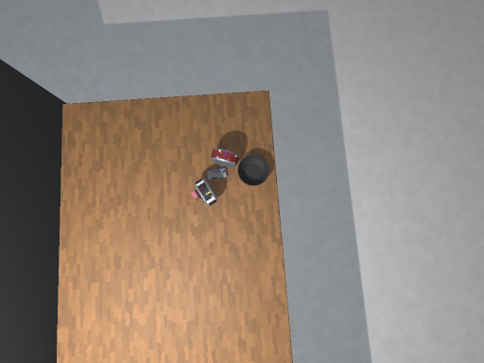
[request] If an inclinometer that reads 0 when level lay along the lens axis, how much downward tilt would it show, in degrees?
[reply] 82
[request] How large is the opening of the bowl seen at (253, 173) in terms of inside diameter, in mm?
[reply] 95
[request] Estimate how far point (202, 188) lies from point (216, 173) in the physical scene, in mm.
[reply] 98
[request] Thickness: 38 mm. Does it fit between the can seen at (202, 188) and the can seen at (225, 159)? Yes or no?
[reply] yes
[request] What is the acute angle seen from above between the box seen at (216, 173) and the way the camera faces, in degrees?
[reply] 80
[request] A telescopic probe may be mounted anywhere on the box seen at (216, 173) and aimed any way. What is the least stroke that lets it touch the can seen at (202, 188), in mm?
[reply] 10
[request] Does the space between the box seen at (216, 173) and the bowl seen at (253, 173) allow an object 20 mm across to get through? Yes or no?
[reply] yes
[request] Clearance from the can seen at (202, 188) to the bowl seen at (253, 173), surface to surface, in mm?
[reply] 93
